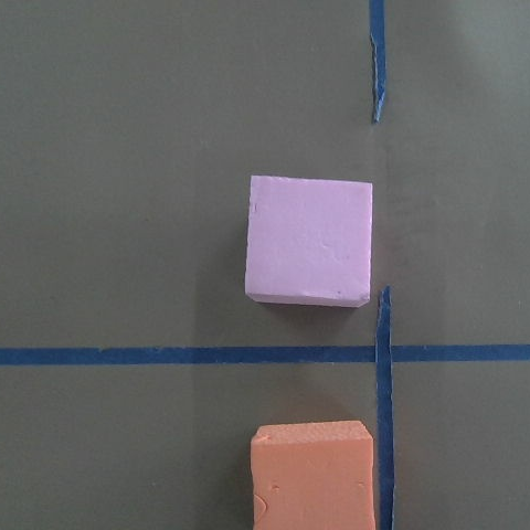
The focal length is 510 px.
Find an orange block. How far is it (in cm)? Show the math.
Location: (313, 468)
Endpoints: (253, 478), (372, 474)
Size in pixels = √((372 − 253)² + (478 − 474)²) = 119 px
Actual size ≈ 5.6 cm
Distance from the camera = focal length × actual size / size in pixels = 510 × 5.6 / 119 = 24.0 cm
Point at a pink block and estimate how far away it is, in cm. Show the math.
Location: (308, 225)
Endpoints: (247, 238), (370, 244)
Size in pixels = √((370 − 247)² + (244 − 238)²) = 123 px
Actual size ≈ 6.1 cm
Distance from the camera = focal length × actual size / size in pixels = 510 × 6.1 / 123 = 25.3 cm
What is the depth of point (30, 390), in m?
0.292
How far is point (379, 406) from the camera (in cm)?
30.4
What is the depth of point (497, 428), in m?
0.308
